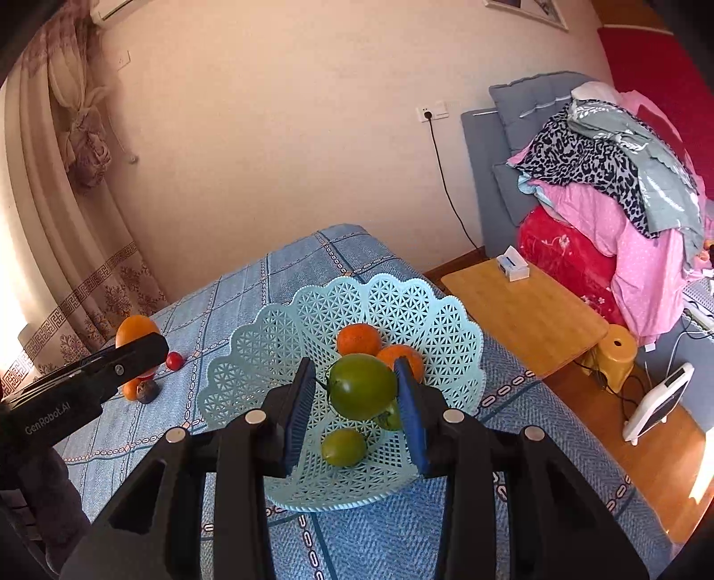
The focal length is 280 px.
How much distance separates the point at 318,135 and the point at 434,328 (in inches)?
43.86

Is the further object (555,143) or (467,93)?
(467,93)

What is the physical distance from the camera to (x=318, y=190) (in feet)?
3.80

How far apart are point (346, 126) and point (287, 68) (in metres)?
0.39

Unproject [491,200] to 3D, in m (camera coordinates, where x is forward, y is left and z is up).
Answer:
(1.268, -0.725, 0.499)

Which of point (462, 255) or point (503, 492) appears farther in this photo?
point (462, 255)

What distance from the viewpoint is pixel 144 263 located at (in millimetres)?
988

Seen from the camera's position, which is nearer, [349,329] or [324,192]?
[349,329]

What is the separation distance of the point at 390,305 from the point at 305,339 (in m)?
0.09

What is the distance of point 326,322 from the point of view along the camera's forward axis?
0.28m

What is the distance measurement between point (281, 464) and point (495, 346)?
0.693 ft

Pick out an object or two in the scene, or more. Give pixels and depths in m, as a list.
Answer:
- green tomato [363,386]: 0.104 m
- small white box [512,263]: 0.916 m
- basket [277,330]: 0.264 m

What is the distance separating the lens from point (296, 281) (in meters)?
0.41

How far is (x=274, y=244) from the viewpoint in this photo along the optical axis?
3.986 ft

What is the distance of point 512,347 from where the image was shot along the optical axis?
0.70 meters

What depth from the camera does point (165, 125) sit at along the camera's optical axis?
802 mm

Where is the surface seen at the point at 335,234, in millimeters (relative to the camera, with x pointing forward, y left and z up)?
(515, 37, 116)

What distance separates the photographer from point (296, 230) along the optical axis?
1.22m
